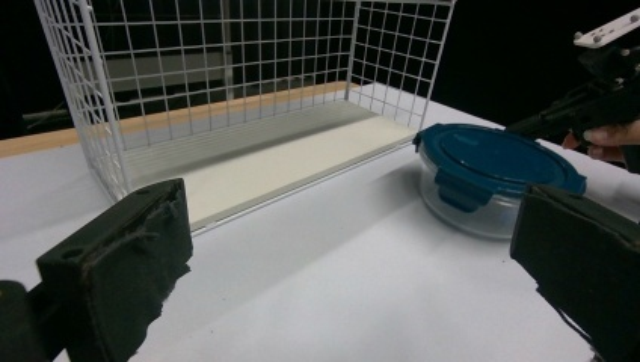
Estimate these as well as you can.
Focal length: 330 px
The dark blue clip lid at (489, 162) is how far from the camera?
[1] 31.8 cm [2] 65.3 cm
Answer: 1
Is pixel (316, 172) farther from the camera than pixel (47, 222)?
[1] Yes [2] No
Answer: 1
the depth at pixel (563, 340)?
[1] 45.7 cm [2] 22.9 cm
Answer: 2
Estimate the camera's range to pixel (305, 104).
[1] 108.8 cm [2] 54.0 cm
Answer: 2
Let me know the depth of pixel (538, 302).
[1] 78.2 cm [2] 25.5 cm [3] 37.0 cm [4] 53.8 cm
Answer: 2
How far does the camera sit from pixel (406, 181)?
[1] 39.0 cm [2] 18.3 cm [3] 83.0 cm [4] 8.6 cm
Answer: 1
How much distance separates the camera from pixel (287, 144)?
[1] 68.5 cm [2] 41.3 cm [3] 113.4 cm
Answer: 2
